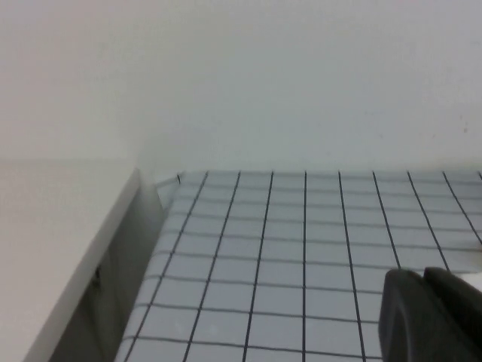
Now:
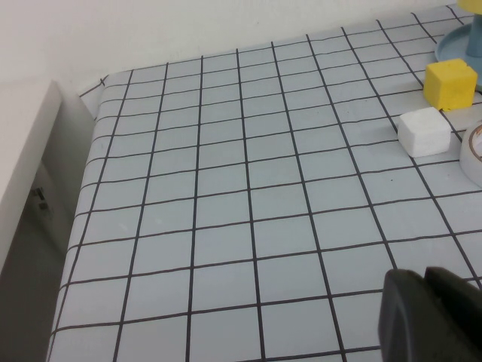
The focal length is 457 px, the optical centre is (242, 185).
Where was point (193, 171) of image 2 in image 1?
[252, 285]
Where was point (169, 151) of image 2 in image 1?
[231, 259]
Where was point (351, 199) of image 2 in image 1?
hidden
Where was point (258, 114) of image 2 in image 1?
[320, 240]
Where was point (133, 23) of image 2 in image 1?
[219, 133]
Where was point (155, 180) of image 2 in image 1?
[214, 286]
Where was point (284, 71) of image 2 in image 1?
[348, 202]
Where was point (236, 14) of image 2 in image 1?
[311, 143]
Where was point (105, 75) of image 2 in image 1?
[182, 171]
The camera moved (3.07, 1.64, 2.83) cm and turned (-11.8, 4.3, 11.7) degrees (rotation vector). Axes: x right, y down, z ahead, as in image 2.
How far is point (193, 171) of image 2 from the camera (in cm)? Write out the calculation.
Same point in image 1: (252, 285)
Lens distortion: small
Corrected for the turn = (252, 285) rotated by (11.8, -4.3, -11.7) degrees = (228, 189)
Parallax in x = 228 - 193 = 35 px
Pixels from centre = 228 - 242 = -14 px
Depth = (focal length × move right - pixels from centre × move ahead) / parallax = (457 × 3.07 - (-14) × 2.83) / 35 = (1402.99 - (-39.62)) / 35 = 1442.61 / 35 = 41.2 cm
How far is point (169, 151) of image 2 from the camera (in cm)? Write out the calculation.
Same point in image 1: (231, 259)
Lens distortion: small
Corrected for the turn = (231, 259) rotated by (11.8, -4.3, -11.7) degrees = (203, 169)
Parallax in x = 203 - 169 = 34 px
Pixels from centre = 203 - 242 = -39 px
Depth = (focal length × move right - pixels from centre × move ahead) / parallax = (457 × 3.07 - (-39) × 2.83) / 34 = (1402.99 - (-110.37)) / 34 = 1513.36 / 34 = 44.5 cm
